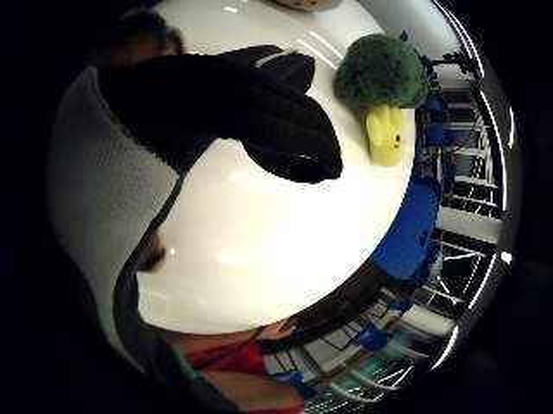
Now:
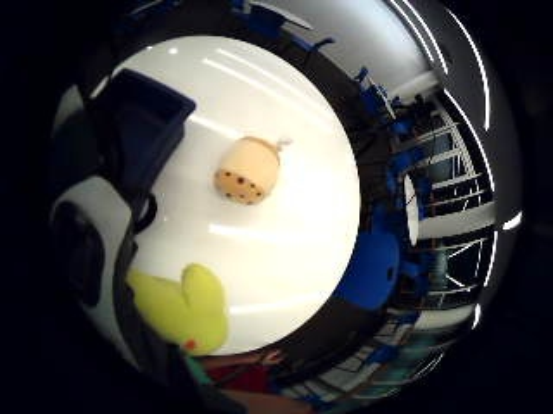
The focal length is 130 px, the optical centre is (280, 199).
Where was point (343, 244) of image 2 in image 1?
[407, 163]
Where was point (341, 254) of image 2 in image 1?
[404, 176]
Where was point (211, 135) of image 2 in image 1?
out of view
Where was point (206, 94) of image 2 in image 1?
out of view
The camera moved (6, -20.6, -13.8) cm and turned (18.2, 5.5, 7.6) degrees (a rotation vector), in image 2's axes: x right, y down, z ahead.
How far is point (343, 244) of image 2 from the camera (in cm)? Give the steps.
Same point in image 1: (407, 163)
Lens distortion: too large to triangulate
Estimated depth: about 41.7 cm
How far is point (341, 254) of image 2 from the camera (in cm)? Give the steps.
Same point in image 1: (404, 176)
Lens distortion: too large to triangulate
Estimated depth: about 40.9 cm
